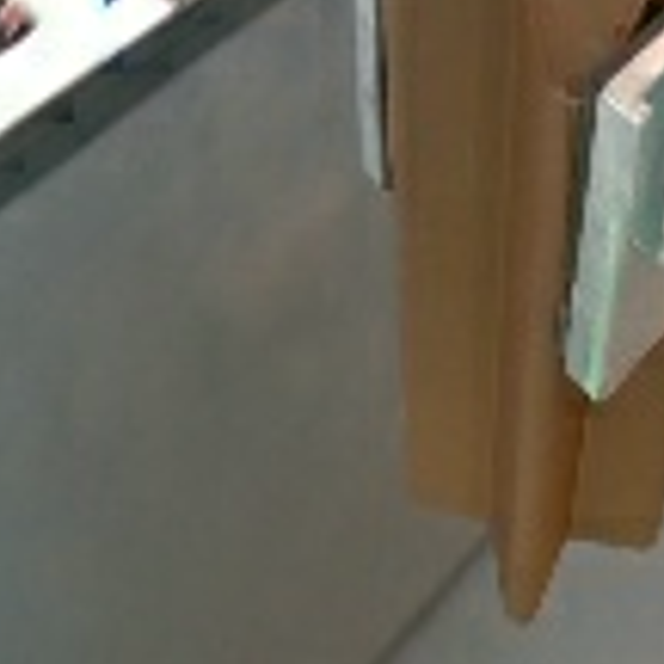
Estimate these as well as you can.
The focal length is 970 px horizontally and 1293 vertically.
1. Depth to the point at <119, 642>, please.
approx. 38.2 centimetres
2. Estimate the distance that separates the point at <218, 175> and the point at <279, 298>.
approx. 4.6 centimetres
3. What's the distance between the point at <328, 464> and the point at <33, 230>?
approx. 13.9 centimetres
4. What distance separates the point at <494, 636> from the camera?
approx. 44.1 centimetres
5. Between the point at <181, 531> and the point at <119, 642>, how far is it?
approx. 4.0 centimetres
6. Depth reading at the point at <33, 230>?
approx. 37.6 centimetres
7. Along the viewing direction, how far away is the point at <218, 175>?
approx. 40.8 centimetres
